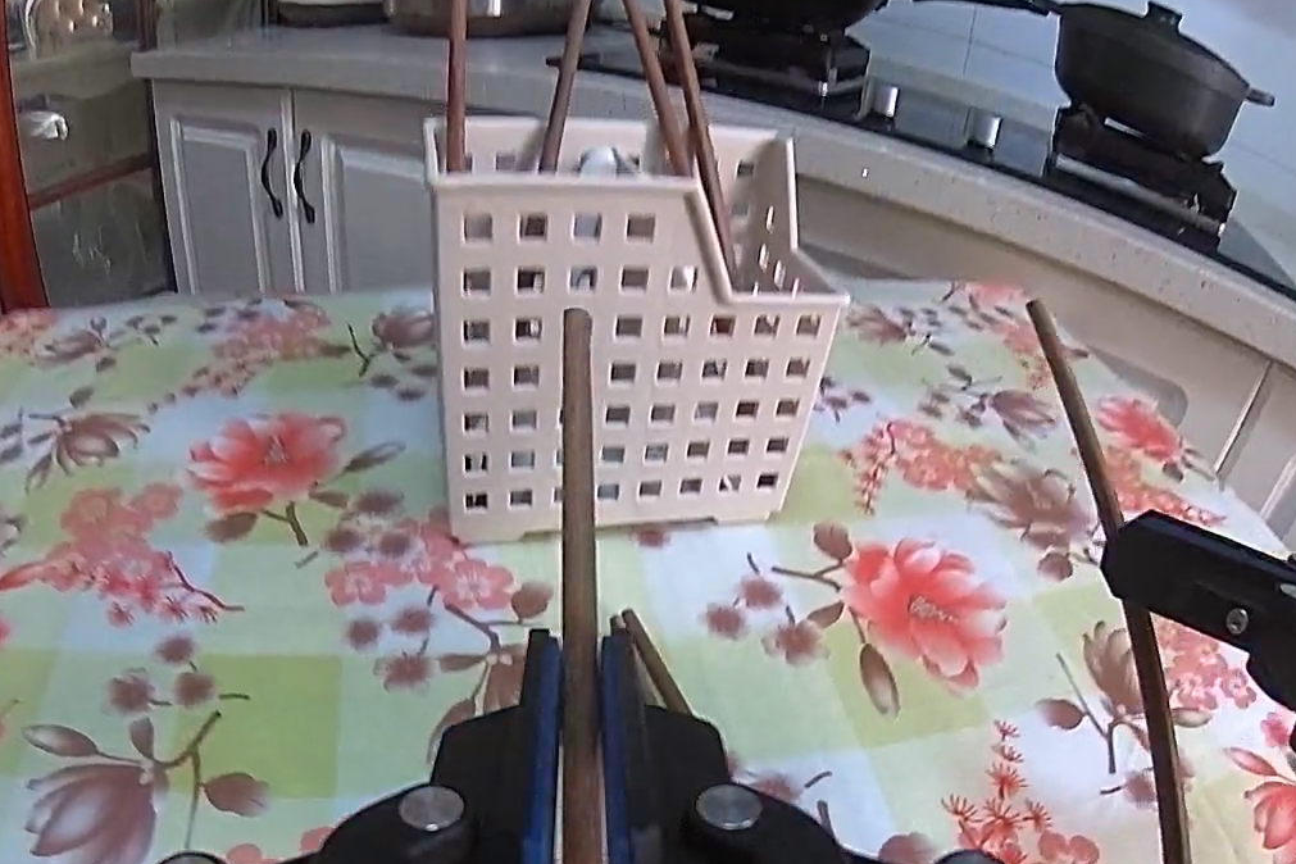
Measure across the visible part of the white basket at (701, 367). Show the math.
Real span ≈ 16.1 cm
Edge pixels: (631, 122), (653, 520)
Apparent span = √((653 - 631)² + (520 - 122)²) = 399 px
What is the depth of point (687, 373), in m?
0.279
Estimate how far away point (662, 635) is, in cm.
28.3
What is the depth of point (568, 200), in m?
0.231
